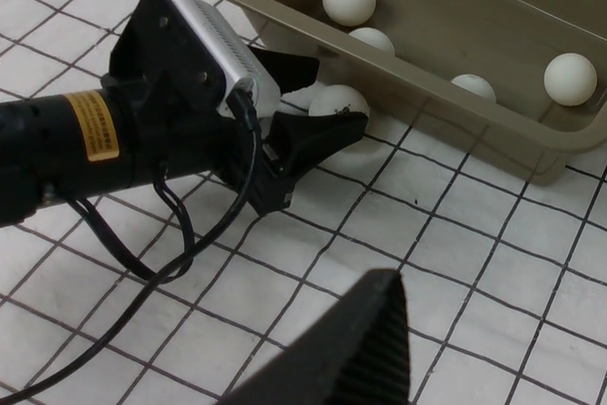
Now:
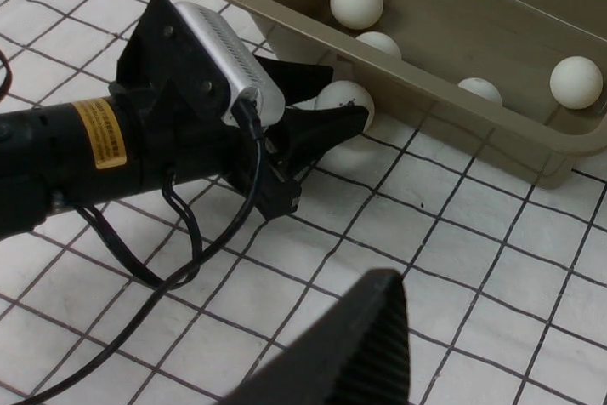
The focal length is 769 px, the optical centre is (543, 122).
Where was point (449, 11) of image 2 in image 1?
[443, 7]
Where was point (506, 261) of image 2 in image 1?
[500, 257]
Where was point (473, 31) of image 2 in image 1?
[467, 28]
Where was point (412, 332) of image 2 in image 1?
[411, 331]
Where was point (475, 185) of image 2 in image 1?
[469, 182]
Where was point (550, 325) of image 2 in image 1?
[544, 321]
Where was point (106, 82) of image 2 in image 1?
[98, 76]
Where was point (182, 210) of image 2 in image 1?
[175, 205]
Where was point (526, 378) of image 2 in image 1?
[520, 374]
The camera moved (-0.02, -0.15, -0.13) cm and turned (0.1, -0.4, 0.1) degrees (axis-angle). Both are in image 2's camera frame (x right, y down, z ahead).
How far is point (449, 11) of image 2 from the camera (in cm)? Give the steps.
In image 1: (443, 7)
Lens distortion: small
Corrected for the turn = (443, 7) rotated by (-0.1, 0.4, -0.1) degrees = (448, 9)
Parallax in y = 9 − 11 = -2 px, too small to triangulate
Estimated depth ≈ 66.0 cm
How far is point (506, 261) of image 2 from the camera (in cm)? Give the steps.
In image 1: (500, 257)
Lens distortion: small
Corrected for the turn = (500, 257) rotated by (-0.1, 0.4, -0.1) degrees = (506, 258)
Parallax in y = 258 − 261 = -3 px, too small to triangulate
Estimated depth ≈ 51.7 cm
